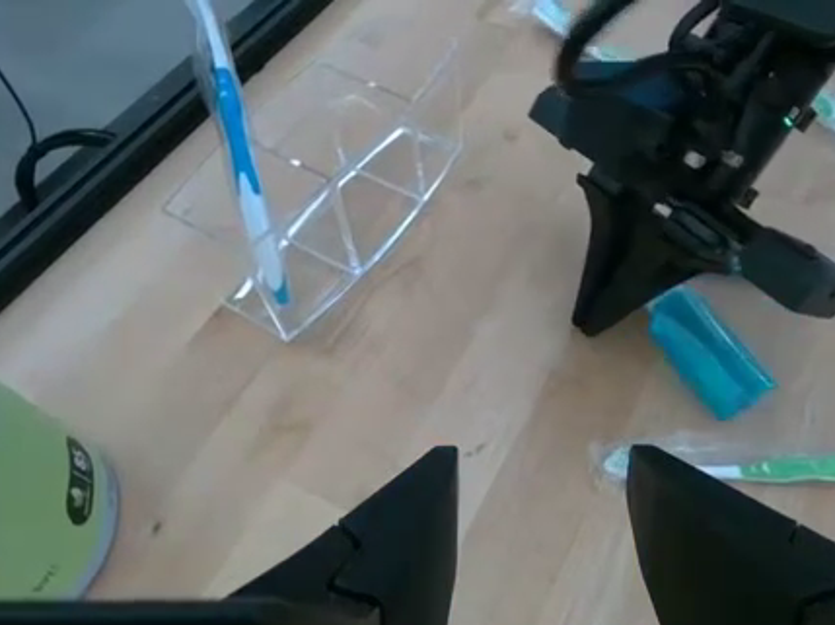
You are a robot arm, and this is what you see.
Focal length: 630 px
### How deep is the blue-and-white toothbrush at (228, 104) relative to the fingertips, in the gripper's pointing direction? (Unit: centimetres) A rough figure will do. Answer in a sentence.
The blue-and-white toothbrush at (228, 104) lies ahead of the gripper tips, along the gripper axis, by 22 centimetres.

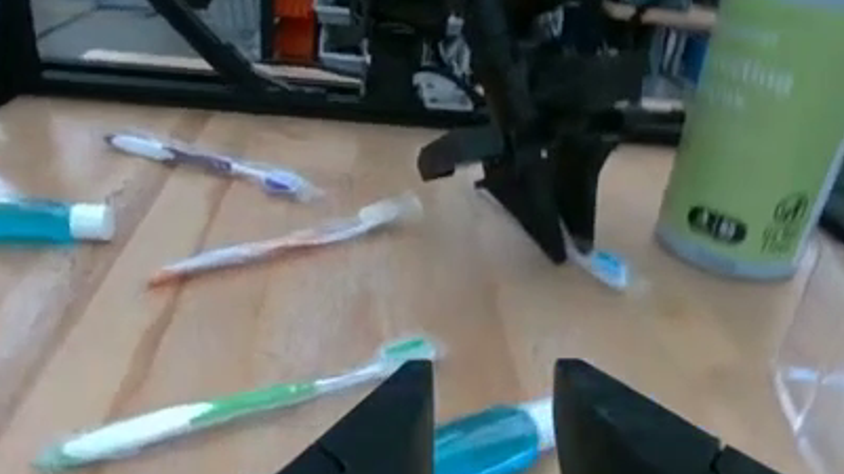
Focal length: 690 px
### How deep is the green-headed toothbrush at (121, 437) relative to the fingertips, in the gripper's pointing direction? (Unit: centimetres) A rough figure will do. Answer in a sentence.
The green-headed toothbrush at (121, 437) lies ahead of the gripper tips, along the gripper axis, by 15 centimetres.

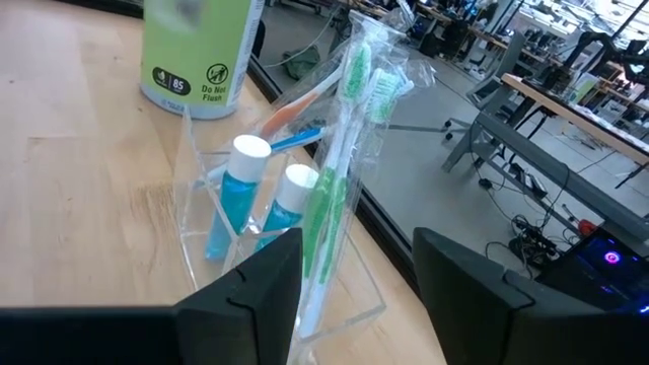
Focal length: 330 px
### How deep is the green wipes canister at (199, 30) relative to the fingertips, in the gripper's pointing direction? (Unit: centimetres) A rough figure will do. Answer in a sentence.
The green wipes canister at (199, 30) lies ahead of the gripper tips, along the gripper axis, by 23 centimetres.

